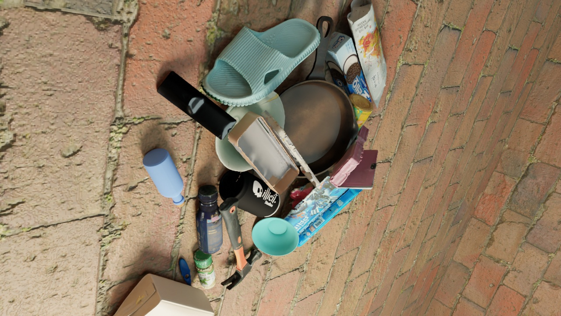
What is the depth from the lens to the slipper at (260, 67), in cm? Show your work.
Edges: (216, 101), (299, 18)
Physical span parallel to the image plane ≈ 21.6 cm
Span in the image = √((299 − 216)² + (101 − 18)²) = 117 px
Focal length ≈ 400 px
Distance from the camera = focal length × physical span ÷ span in the image = 400 × 21.6 ÷ 117 = 73.8 cm
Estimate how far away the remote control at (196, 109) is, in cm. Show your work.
Edges: (163, 80), (230, 131)
Physical span parallel to the image plane ≈ 14.5 cm
Span in the image = √((230 − 163)² + (131 − 80)²) = 84 px
Distance from the camera = focal length × physical span ÷ span in the image = 400 × 14.5 ÷ 84 = 69.0 cm
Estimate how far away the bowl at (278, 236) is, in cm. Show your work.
Edges: (251, 235), (298, 235)
Physical span parallel to the image plane ≈ 12.3 cm
Span in the image = 298 − 251 = 47 px
Distance from the camera = focal length × physical span ÷ span in the image = 400 × 12.3 ÷ 47 = 104.7 cm
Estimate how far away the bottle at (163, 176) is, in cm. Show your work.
Edges: (151, 150), (179, 205)
Physical span parallel to the image plane ≈ 11.6 cm
Span in the image = √((179 − 151)² + (205 − 150)²) = 62 px
Distance from the camera = focal length × physical span ÷ span in the image = 400 × 11.6 ÷ 62 = 74.8 cm
